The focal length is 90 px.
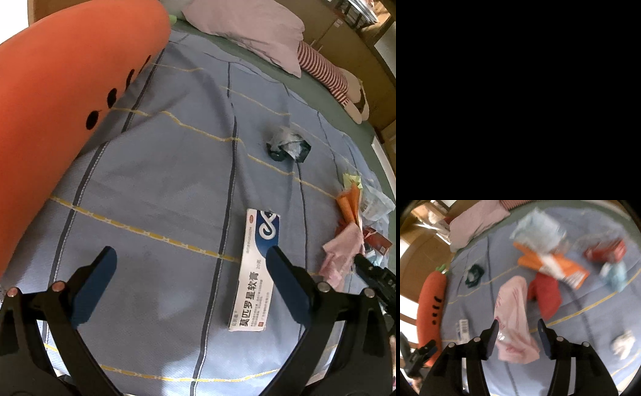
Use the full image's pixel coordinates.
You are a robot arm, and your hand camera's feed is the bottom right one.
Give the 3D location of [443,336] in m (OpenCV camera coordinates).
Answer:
(-0.334, 0.170, 0.283)

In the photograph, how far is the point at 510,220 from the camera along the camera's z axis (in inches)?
17.29

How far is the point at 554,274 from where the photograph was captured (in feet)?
0.504

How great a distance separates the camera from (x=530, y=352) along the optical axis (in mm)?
121

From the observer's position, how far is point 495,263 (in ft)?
0.965

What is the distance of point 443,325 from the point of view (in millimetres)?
302

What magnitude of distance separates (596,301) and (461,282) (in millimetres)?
462

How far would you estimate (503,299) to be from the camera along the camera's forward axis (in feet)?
0.480

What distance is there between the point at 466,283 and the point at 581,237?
1.356 feet

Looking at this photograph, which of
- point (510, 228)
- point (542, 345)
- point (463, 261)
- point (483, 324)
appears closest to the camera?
point (542, 345)

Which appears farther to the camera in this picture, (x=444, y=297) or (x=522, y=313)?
(x=444, y=297)

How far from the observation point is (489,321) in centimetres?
21.9

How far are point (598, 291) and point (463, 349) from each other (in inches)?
9.42

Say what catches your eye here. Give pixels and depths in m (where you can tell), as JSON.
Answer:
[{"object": "white paper ball", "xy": [624, 343]}, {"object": "orange packet", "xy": [552, 266], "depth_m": 0.159}, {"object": "light blue mask", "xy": [615, 276]}, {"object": "pink plastic bag", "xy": [512, 304], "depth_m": 0.142}, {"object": "clear bag", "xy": [538, 230]}, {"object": "red wrapper", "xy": [544, 296], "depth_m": 0.150}]

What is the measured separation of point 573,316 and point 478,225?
2.459ft

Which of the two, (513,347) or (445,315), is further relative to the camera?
(445,315)

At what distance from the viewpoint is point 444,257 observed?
578 mm

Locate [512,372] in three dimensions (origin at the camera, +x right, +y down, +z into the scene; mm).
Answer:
(-14, 159, 151)
